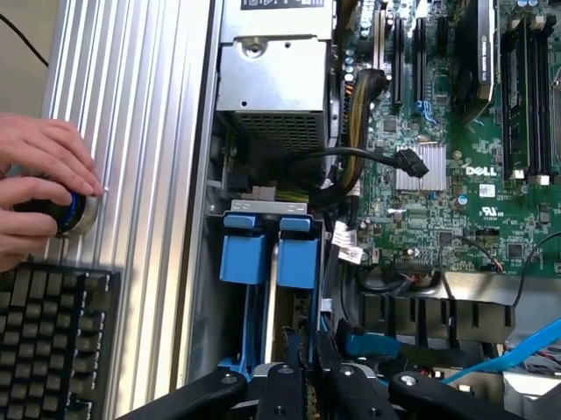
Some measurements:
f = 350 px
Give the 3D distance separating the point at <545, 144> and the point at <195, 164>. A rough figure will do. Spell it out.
thirty-one centimetres
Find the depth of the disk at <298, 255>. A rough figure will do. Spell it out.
nineteen centimetres
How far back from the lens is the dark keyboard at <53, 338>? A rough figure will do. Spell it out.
thirty-four centimetres
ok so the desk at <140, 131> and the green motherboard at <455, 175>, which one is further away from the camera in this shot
the desk
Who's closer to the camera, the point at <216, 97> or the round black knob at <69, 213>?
the point at <216, 97>
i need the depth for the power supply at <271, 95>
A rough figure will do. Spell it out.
twenty centimetres
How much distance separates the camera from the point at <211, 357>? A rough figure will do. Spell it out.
twenty-three centimetres
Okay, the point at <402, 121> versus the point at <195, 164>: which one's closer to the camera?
the point at <195, 164>
